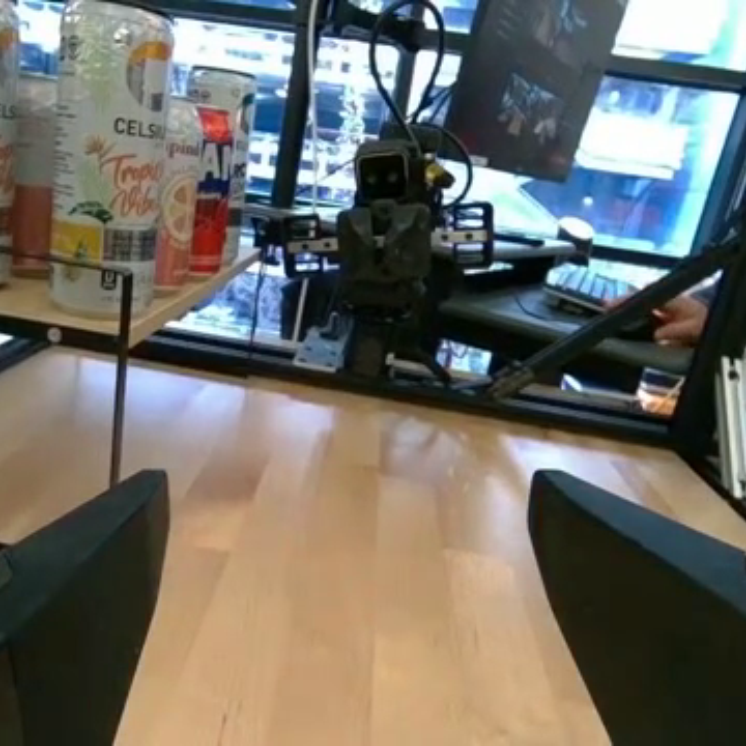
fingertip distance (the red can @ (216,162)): 16.0 inches
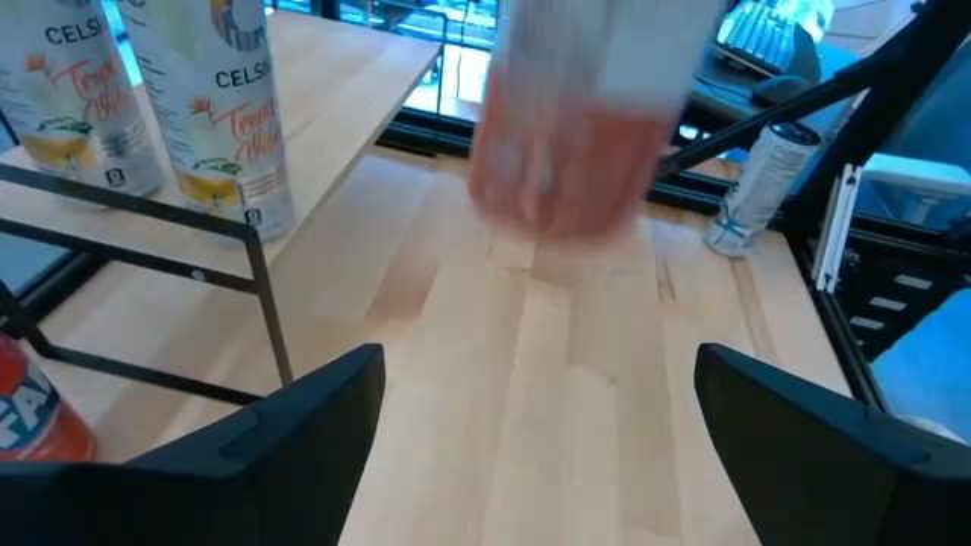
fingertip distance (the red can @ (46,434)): 12.4 inches
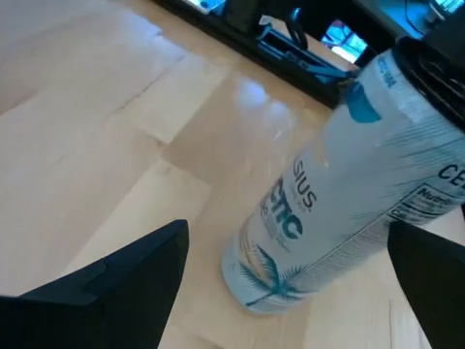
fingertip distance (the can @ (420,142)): 2.0 inches
